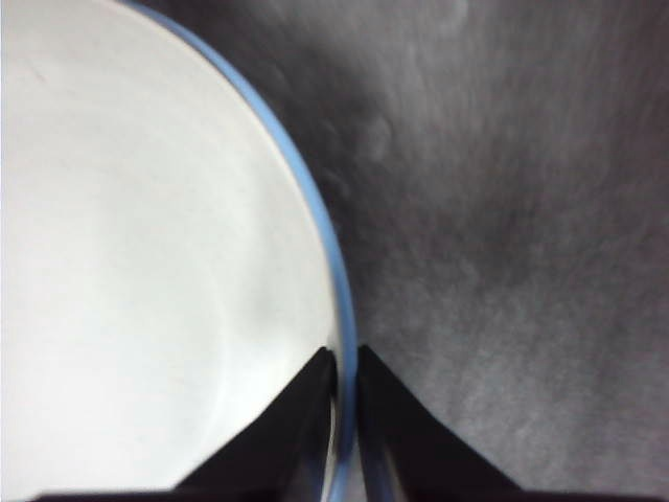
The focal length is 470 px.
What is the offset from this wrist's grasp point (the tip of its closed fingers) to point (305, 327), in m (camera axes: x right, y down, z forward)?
(-0.012, -0.007, 0.011)

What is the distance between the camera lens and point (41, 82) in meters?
0.14

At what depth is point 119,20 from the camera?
133 mm

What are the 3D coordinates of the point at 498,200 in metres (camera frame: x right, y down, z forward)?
(0.049, -0.016, 0.150)

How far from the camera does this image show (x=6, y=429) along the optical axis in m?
0.16

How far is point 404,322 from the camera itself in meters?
0.16

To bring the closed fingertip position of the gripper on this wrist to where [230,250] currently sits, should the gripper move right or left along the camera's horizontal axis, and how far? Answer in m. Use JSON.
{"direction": "left", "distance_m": 0.035}

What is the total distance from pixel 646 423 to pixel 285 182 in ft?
0.43

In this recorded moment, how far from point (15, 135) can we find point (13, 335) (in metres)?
0.07

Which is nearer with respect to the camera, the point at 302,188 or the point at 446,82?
the point at 302,188

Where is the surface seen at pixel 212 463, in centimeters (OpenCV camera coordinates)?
(-2.0, 3.3, 7.3)

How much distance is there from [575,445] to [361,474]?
6.7 centimetres

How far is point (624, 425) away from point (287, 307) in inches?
4.28

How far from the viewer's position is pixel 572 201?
5.74 inches

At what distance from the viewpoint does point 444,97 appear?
152mm

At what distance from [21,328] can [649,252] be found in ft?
0.66

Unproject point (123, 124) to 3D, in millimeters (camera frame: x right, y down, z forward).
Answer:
(-66, -38, 143)

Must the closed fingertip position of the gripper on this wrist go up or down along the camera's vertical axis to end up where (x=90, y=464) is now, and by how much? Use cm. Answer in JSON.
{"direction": "down", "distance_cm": 3.9}

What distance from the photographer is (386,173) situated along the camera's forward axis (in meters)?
0.16

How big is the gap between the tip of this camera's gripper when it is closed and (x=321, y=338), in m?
0.01

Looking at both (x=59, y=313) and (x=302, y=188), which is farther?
(x=59, y=313)

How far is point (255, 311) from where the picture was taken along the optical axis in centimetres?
14.0

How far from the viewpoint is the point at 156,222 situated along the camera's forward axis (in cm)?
14.6

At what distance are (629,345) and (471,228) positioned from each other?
59mm
